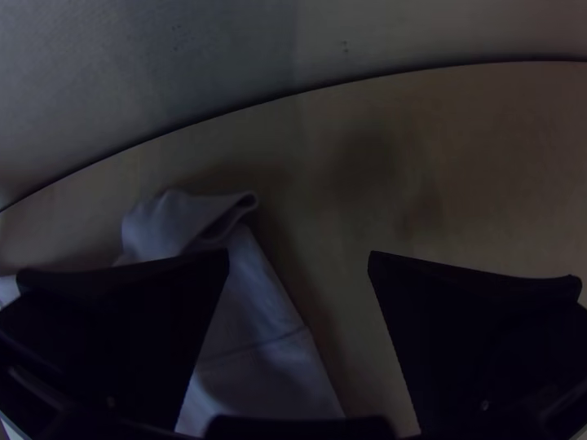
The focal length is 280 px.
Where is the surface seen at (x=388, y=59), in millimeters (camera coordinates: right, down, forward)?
(59, -97, 144)

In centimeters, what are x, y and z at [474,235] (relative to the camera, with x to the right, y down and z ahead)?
(8.9, 1.0, 11.7)

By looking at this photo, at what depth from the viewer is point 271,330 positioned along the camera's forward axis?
0.13 m

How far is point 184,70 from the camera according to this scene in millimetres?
139

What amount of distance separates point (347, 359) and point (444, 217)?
0.274ft

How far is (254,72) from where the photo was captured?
15.0 cm

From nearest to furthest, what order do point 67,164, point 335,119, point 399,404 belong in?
point 399,404 → point 335,119 → point 67,164

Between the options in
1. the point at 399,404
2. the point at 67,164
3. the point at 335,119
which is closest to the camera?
the point at 399,404

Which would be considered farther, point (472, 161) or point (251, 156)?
point (251, 156)

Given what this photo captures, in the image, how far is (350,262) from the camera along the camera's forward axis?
0.429 feet

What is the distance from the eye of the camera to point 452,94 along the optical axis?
13.1 cm

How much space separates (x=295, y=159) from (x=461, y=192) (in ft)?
0.29

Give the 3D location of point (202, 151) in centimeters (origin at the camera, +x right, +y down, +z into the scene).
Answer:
(-5.6, -4.1, 16.2)

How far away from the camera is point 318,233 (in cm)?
13.7

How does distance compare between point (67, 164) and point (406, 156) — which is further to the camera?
point (67, 164)

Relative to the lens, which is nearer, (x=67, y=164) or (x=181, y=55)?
(x=181, y=55)

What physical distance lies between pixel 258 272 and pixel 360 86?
0.12 m

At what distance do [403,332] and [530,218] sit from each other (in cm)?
9.7

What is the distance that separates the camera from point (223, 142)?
15.9cm

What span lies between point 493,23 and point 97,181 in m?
0.31

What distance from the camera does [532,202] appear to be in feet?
0.36

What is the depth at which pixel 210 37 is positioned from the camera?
11.9 cm

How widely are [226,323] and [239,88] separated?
138 millimetres
